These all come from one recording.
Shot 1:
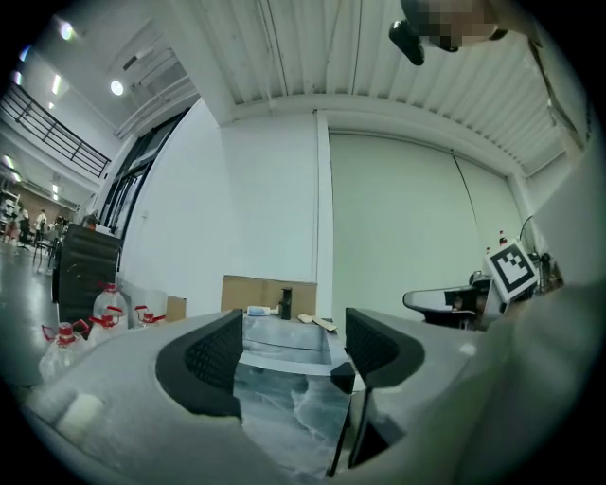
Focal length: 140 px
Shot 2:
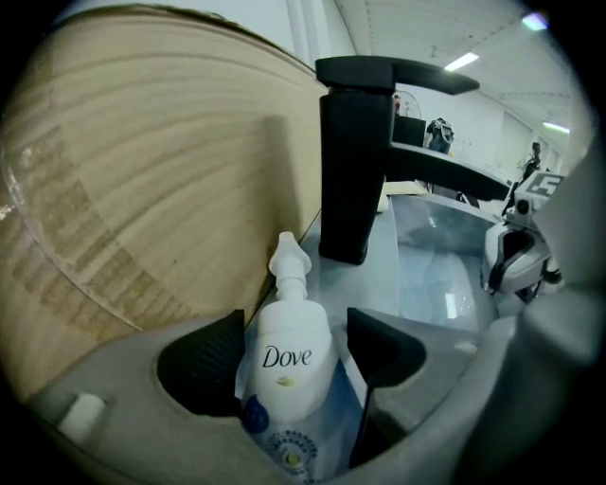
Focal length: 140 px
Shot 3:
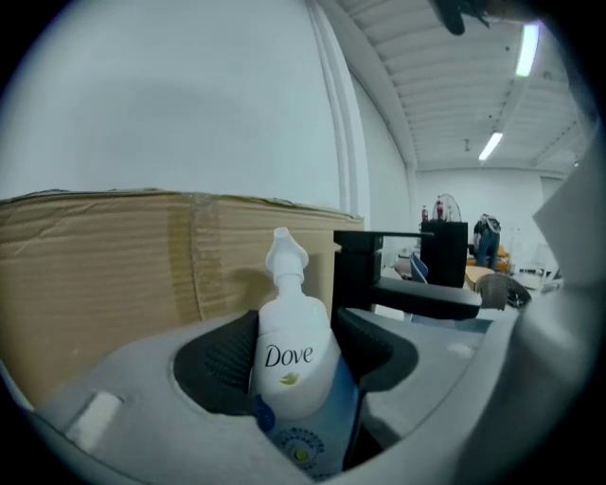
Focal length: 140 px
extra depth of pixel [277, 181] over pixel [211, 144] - 66 millimeters.
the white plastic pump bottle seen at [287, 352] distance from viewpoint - 63 millimeters.
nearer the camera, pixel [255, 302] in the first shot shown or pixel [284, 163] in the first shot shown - Pixel [255, 302] in the first shot shown.
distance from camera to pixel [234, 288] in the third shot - 116 millimeters.
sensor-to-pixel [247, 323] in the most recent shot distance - 70 millimeters.
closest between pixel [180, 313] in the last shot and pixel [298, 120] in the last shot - Pixel [180, 313] in the last shot.
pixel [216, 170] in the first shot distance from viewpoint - 1130 millimeters.
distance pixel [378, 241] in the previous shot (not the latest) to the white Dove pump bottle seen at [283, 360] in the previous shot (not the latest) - 165 millimeters.
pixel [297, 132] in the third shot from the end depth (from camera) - 1176 millimeters.
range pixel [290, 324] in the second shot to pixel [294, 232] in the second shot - 100 millimeters.
